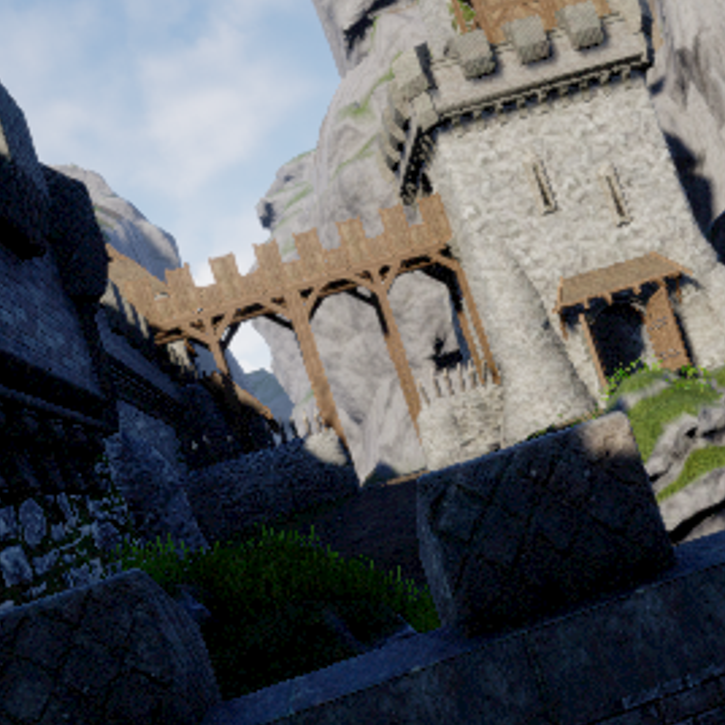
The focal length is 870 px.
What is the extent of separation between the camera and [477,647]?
4.65 metres

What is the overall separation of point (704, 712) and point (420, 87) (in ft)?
118

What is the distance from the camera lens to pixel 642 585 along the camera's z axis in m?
4.83

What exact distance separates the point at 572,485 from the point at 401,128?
3823 cm

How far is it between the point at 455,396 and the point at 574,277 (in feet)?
24.5

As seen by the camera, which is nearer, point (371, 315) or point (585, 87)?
point (585, 87)

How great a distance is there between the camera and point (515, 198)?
38.2 metres

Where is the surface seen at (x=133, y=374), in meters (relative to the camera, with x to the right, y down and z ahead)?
(-8.83, 0.60, 34.29)

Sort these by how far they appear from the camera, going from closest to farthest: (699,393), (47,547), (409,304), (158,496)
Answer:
(47,547)
(699,393)
(158,496)
(409,304)

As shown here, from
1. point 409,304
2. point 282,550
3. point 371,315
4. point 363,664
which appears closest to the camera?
point 363,664

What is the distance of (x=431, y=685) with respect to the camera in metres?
4.59

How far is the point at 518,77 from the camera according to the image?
126ft

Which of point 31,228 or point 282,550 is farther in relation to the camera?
point 282,550

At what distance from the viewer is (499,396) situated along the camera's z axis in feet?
129

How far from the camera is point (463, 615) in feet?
16.2

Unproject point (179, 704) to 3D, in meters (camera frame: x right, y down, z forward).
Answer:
(-1.02, 1.94, 4.79)

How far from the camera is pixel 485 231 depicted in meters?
37.9

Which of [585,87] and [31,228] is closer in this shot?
[31,228]

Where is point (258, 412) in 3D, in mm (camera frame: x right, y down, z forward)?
(-5783, 2991, 49268)

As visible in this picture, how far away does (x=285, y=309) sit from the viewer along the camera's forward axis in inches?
1579

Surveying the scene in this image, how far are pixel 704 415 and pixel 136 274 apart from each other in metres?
36.7

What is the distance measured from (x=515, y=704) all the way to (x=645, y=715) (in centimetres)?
74

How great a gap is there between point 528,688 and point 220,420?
1742 inches
